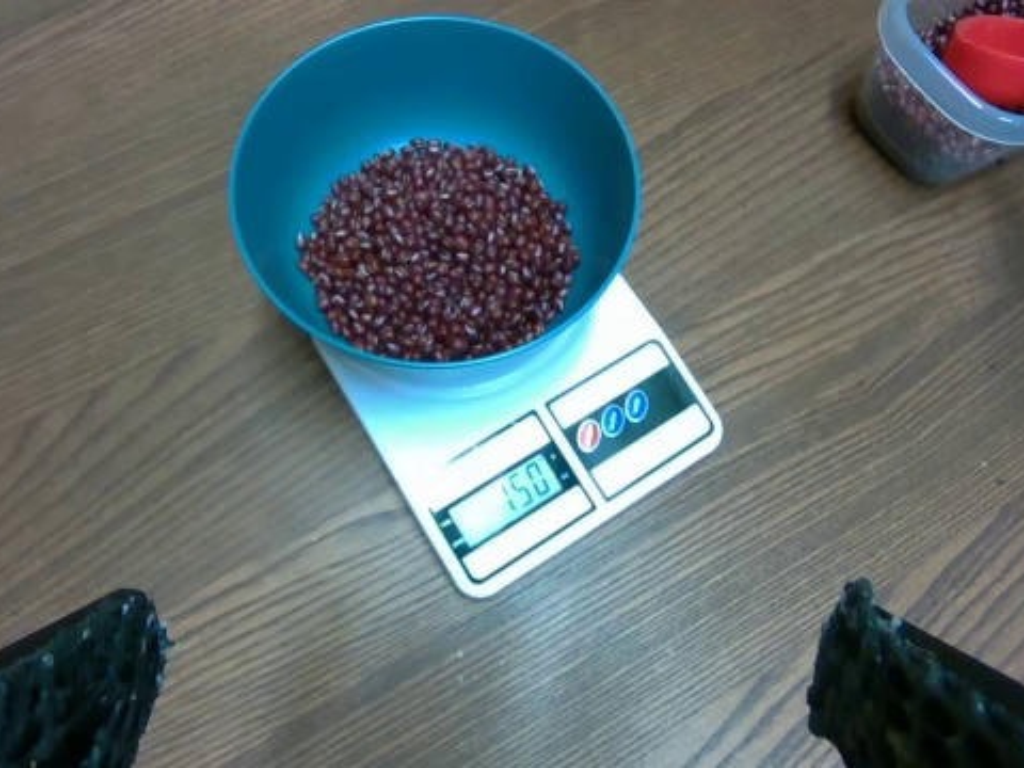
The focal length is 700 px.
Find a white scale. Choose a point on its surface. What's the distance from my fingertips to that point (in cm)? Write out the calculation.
Where the fingertips would meet: at (494, 631), depth ~ 9.5 cm
White scale: at (457, 395), depth ~ 32.8 cm
Forward = object depth - fingertip depth = 32.8 - 9.5 = 23.3 cm
Right of the fingertips ~ -2.0 cm
Down from the fingertips ~ -2.9 cm
Straight-line distance = sqrt(forward**2 + right**2 + down**2) = sqrt(23.3**2 + (-2.0)**2 + (-2.9)**2) = 23.6 cm
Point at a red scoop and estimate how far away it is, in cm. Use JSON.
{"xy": [1014, 58], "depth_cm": 36.3}
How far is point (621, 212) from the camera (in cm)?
29.6
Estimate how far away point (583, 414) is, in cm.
33.9
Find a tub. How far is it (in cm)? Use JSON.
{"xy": [907, 124], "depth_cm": 38.5}
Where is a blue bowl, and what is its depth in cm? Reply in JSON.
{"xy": [280, 150], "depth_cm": 30.7}
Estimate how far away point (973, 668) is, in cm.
7.1
